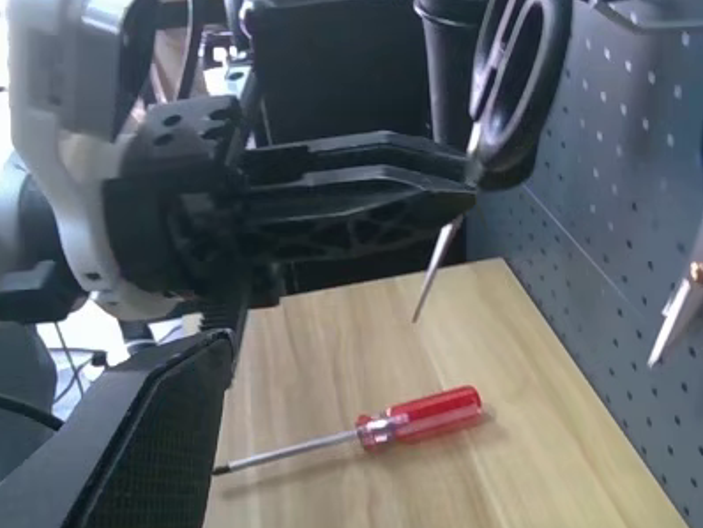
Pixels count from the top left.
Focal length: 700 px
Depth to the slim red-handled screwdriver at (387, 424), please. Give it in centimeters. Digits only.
47.2
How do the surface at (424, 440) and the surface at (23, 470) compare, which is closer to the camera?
surface at (23, 470)
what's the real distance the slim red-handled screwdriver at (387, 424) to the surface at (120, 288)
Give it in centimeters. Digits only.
28.1
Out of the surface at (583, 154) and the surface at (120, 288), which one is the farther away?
surface at (583, 154)
